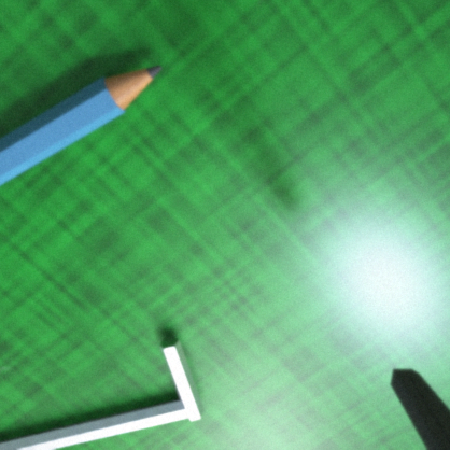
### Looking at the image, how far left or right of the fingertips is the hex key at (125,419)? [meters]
0.015 m left.

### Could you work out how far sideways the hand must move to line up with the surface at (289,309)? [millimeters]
29 mm right.

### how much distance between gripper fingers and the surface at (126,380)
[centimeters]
4.8 cm.

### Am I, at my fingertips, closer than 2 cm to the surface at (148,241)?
No.

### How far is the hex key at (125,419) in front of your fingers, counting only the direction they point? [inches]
1.3 in.

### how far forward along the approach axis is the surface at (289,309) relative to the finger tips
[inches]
1.3 in.

